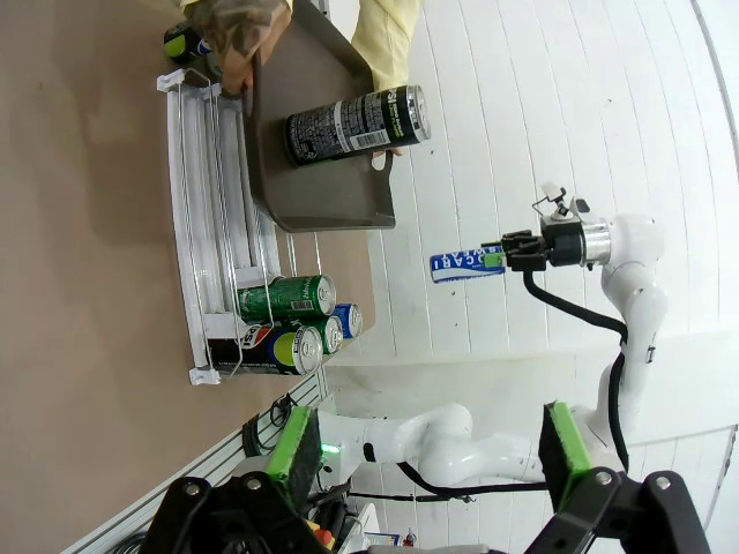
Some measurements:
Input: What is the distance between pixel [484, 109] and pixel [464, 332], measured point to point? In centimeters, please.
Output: Estimated: 68.6cm.
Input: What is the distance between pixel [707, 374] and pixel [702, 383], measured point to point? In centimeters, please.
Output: Estimated: 3.7cm.
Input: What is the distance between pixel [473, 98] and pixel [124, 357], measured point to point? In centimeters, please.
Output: Estimated: 112.0cm.
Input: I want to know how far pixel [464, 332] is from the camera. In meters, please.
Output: The camera is 1.285m from pixel [464, 332].
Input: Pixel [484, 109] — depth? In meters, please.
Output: 1.123m, roughly.
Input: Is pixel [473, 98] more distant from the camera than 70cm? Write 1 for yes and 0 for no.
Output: 1
